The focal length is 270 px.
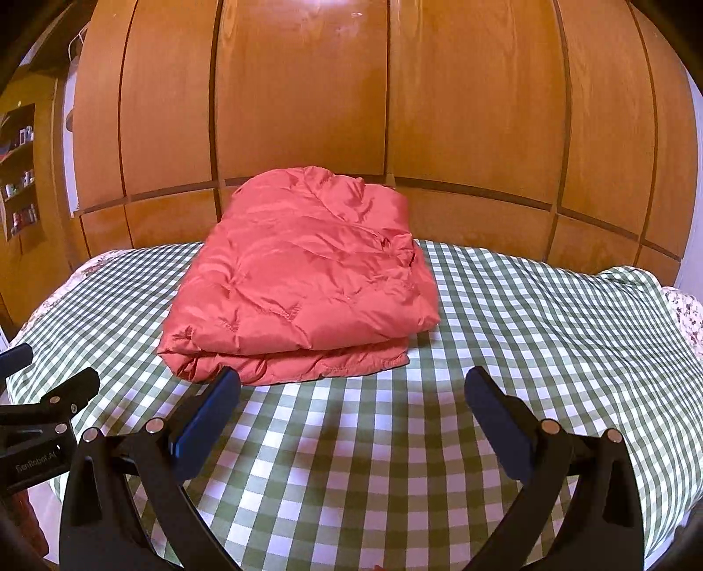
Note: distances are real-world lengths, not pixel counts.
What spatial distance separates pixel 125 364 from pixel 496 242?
0.71m

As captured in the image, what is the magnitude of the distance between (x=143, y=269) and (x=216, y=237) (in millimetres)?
305

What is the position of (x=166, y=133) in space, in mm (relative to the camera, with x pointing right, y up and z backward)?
(-475, 415, -483)

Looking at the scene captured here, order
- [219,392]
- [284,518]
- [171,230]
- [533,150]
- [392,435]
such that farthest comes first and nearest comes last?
1. [171,230]
2. [533,150]
3. [392,435]
4. [284,518]
5. [219,392]

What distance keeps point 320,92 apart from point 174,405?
58.2 centimetres

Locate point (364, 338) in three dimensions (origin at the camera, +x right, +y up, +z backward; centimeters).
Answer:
(1.0, -3.6, -22.9)

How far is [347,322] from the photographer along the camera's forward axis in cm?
21.9

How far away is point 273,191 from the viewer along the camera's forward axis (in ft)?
1.18

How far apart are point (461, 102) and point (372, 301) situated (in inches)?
18.75

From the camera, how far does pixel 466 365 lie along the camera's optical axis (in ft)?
0.86

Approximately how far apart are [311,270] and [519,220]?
51.8cm

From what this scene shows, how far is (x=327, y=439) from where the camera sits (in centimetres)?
19.6

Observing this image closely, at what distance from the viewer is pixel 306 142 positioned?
503 millimetres

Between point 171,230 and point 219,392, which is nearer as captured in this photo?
point 219,392

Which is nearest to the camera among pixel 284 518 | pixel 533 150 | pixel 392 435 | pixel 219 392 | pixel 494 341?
pixel 219 392

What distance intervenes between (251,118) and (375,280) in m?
0.51

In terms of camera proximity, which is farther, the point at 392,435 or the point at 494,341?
the point at 494,341

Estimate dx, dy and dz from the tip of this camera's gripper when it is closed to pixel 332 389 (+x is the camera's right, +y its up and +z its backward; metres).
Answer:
(-0.019, -0.050, -0.110)

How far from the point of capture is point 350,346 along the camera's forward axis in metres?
0.25

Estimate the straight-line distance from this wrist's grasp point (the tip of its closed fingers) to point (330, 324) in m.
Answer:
0.09

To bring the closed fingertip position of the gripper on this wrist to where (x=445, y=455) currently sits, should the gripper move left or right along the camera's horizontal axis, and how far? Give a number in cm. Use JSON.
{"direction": "right", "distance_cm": 7.3}

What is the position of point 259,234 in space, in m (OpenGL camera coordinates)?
(-0.105, 0.069, -0.289)

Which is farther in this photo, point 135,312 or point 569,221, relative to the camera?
point 569,221

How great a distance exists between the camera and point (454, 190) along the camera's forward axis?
0.51 meters

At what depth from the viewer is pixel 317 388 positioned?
239mm

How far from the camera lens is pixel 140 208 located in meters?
0.59

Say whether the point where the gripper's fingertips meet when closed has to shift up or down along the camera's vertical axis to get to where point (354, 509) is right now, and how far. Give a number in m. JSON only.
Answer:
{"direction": "down", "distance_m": 0.109}
